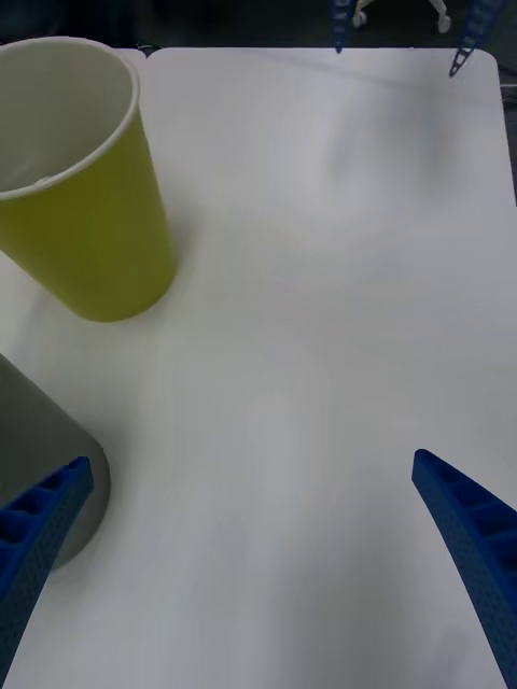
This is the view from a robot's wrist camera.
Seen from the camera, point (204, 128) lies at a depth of 26.1 inches.
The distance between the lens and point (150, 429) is 17.8 inches.
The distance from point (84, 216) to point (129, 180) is 2.1 inches.
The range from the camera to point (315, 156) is 24.0 inches.
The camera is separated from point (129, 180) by 14.7 inches.
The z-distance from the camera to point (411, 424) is 16.9 inches.
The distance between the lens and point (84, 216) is 14.0 inches.
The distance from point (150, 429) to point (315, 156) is 17.4 inches.
